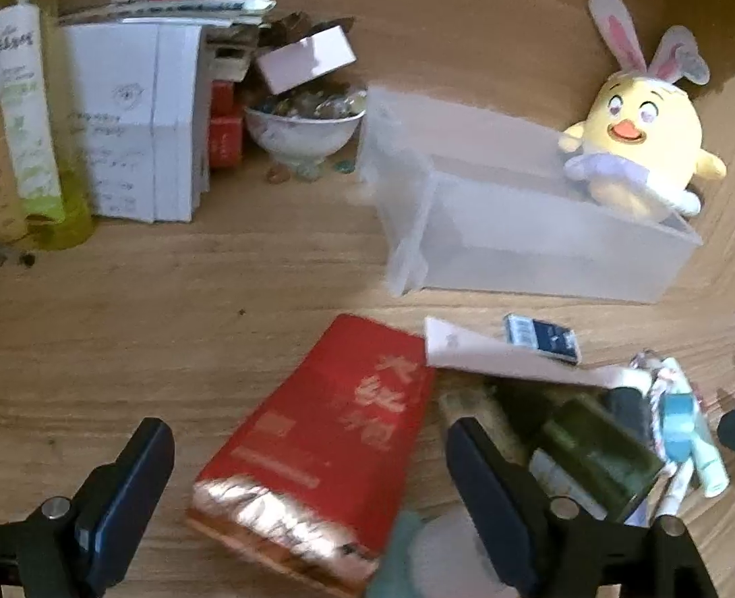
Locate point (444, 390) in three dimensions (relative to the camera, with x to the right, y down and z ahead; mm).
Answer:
(38, 43, 193)

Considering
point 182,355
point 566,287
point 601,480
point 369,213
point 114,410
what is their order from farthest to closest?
point 369,213 > point 566,287 > point 182,355 > point 114,410 > point 601,480

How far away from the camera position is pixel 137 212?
0.24 metres

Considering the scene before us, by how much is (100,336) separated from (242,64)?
201 millimetres

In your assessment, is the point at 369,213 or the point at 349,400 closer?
the point at 349,400

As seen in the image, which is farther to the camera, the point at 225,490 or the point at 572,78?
the point at 572,78

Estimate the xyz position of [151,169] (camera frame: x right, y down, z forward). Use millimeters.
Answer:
(-130, -82, 220)

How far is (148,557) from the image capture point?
10.9 cm

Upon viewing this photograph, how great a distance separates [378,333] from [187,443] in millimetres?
99

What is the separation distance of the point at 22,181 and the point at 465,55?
0.41 m

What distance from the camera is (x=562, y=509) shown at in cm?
6.9

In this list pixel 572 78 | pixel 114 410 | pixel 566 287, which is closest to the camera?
pixel 114 410

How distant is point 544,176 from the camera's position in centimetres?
37.7

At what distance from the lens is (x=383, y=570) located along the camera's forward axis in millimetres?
116

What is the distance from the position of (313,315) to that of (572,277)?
0.578 ft

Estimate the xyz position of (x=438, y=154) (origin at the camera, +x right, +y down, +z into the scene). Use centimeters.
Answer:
(6.5, -12.5, 34.5)

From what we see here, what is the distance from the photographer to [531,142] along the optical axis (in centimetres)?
34.8

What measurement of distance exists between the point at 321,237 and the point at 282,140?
96mm

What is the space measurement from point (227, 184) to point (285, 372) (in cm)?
18.1

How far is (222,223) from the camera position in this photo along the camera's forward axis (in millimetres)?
260

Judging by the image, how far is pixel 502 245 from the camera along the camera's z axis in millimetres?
228

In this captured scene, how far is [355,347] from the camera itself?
0.18 metres
